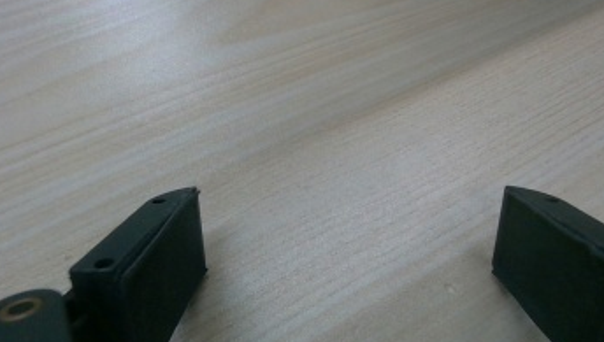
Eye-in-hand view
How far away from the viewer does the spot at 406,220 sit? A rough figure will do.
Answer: The spot at 406,220 sits about 11 cm away.
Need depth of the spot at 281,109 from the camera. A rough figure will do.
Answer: 13 cm.
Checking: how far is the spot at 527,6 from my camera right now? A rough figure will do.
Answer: The camera is 16 cm from the spot at 527,6.
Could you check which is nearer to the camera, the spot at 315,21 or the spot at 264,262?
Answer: The spot at 264,262 is nearer the lens.
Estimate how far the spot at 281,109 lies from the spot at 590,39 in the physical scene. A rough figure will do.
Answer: I get 13 cm.
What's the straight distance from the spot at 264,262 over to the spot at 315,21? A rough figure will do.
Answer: Estimated: 10 cm.
